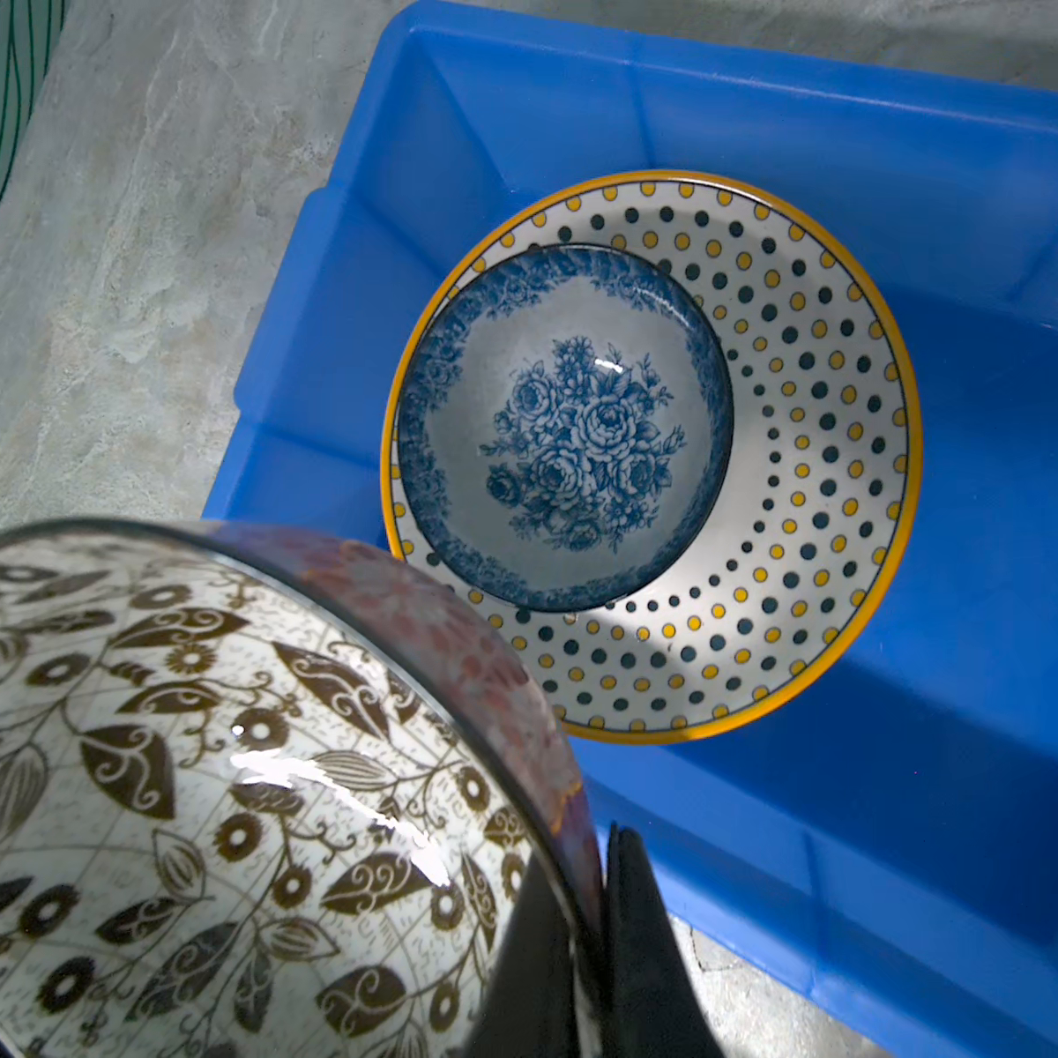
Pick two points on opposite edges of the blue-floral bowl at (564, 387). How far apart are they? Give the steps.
Physical span ≈ 11.7 cm
Opposite edges: (564, 245), (564, 611)
Span in the image = 611 − 245 = 366 px
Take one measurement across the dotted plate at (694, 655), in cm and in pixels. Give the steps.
Physical span ≈ 20.2 cm
Opposite edges: (474, 251), (853, 640)
Span in the image = √((853 − 474)² + (640 − 251)²) = 543 px
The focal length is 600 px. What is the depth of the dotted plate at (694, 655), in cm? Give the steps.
Distance = focal length × physical span / span in the image = 600 × 20.2 / 543 = 22.3 cm
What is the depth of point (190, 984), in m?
0.12
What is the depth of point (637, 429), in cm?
23.5
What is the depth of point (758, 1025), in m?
0.25
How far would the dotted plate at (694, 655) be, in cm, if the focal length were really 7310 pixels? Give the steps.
Distance = focal length × physical span / span in the image = 7310 × 20.2 / 543 = 271.9 cm
